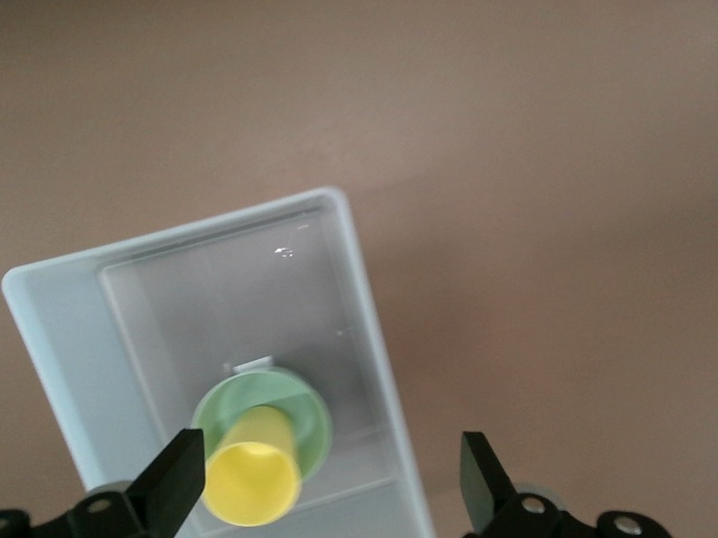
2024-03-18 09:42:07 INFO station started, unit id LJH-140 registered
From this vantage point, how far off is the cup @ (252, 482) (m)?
0.380m.
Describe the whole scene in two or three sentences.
A translucent plastic bin sits on a plain brown surface, with a round light green dish and a yellow cup inside it. Two black gripper fingers reach in from the bottom edge of the view, one of them overlapping the bin.
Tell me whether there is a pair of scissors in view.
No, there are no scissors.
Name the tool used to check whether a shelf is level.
A spirit level.
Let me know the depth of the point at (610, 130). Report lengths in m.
0.419m.
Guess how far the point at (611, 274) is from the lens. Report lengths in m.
0.443m.
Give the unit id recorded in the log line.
The unit id is LJH-140.
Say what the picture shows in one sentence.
The picture shows a yellow cup and a pale green dish in a translucent bin on a brown surface, with black gripper fingers at the bottom.
